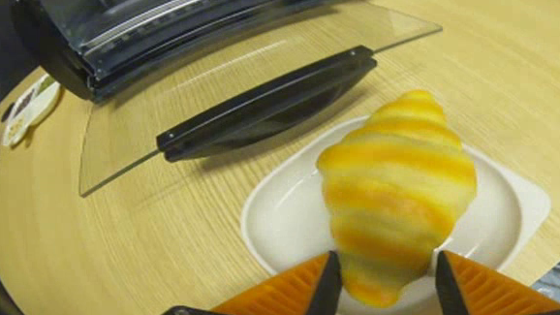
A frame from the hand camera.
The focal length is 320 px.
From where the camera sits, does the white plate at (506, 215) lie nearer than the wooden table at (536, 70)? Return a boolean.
true

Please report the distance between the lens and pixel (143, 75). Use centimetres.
29.7 cm

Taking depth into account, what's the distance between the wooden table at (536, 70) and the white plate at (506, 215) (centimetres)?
17.3 cm

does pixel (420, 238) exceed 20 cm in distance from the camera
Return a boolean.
false

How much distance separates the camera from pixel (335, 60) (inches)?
7.3 in

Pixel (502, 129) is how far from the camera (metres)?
0.180 m

